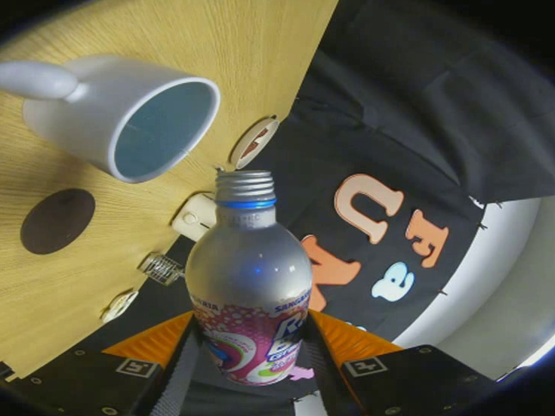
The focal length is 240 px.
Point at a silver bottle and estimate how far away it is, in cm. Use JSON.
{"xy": [248, 266], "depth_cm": 10.2}
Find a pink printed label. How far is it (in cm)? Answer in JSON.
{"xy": [254, 337], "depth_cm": 11.0}
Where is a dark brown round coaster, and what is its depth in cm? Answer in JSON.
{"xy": [60, 217], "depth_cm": 21.2}
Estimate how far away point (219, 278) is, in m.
0.104
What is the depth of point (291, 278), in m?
0.106
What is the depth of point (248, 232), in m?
0.109
